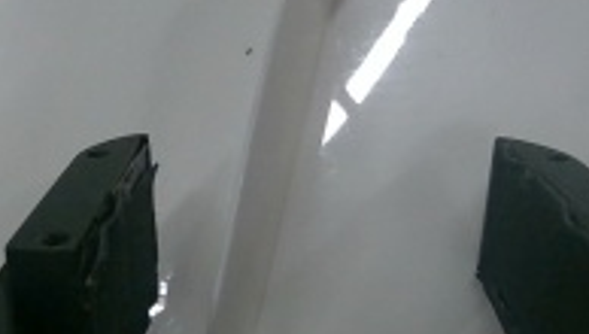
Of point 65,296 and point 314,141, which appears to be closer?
point 65,296

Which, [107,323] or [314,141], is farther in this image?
[314,141]

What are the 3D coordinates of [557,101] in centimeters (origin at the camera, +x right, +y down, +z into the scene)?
(4.7, -1.2, 12.0)

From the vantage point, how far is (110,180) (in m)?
0.084

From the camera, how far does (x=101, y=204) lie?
0.079m

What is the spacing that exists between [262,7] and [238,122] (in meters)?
0.023

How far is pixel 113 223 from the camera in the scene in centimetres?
7.9

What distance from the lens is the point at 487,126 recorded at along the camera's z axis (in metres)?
0.120

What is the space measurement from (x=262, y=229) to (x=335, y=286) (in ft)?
0.055

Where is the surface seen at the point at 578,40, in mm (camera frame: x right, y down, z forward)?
(52, -23, 122)

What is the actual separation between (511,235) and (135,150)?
5.4 centimetres

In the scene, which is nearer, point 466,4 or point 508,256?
point 508,256

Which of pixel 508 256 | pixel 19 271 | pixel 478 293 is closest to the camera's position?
pixel 19 271

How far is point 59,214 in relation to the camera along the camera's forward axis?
0.076m

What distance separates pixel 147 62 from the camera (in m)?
0.129

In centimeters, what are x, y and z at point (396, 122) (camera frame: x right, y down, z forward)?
(1.9, -0.8, 12.2)

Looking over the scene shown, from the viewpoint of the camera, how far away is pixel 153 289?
9.6cm

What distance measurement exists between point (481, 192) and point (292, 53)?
4.3 centimetres

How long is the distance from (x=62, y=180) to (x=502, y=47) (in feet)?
0.268

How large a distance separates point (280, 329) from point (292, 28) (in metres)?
0.056

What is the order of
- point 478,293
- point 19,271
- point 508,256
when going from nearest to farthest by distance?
point 19,271 → point 508,256 → point 478,293

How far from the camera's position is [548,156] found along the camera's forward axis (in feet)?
0.298

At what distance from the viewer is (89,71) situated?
13.0 centimetres
